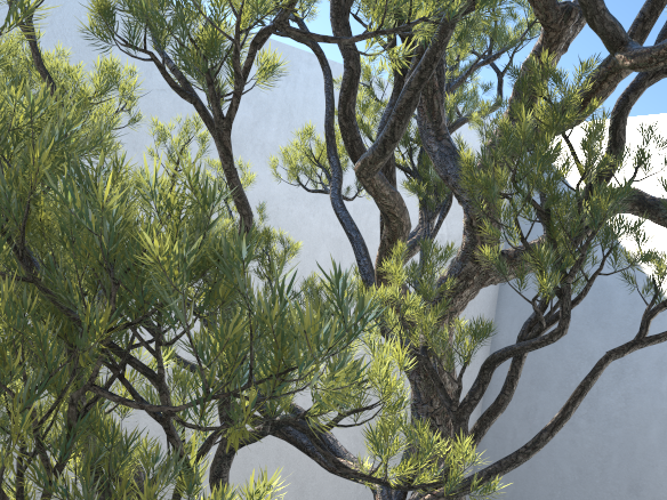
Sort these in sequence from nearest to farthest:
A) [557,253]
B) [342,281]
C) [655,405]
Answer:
[342,281] → [557,253] → [655,405]

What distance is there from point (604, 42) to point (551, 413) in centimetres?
462

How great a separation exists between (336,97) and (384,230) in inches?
148

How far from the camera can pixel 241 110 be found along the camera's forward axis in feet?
17.7

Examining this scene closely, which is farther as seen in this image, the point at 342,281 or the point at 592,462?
the point at 592,462

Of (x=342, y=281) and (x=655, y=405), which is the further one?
(x=655, y=405)

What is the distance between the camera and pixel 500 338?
6.50 metres

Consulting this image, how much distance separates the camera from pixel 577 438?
5.88 m

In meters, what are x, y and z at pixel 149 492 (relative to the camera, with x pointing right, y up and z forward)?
(-0.15, -0.19, 0.78)

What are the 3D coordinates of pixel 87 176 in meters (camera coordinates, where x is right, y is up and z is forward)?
(-0.18, 0.05, 0.77)

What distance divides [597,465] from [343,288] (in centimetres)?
542

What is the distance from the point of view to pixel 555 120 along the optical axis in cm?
179

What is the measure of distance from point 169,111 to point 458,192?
124 inches

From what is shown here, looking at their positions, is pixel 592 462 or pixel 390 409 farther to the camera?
pixel 592 462

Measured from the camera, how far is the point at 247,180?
2.98 meters

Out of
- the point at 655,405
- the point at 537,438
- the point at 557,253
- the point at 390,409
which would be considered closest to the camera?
the point at 390,409

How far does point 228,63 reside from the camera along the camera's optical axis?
1.37 meters

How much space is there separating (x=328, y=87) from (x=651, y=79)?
95cm

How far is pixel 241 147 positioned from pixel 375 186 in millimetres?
3523

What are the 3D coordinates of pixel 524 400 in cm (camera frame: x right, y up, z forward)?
(120, -94, 625)

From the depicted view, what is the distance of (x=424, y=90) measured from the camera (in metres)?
2.24

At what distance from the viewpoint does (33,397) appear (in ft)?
2.51

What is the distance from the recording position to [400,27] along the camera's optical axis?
120cm
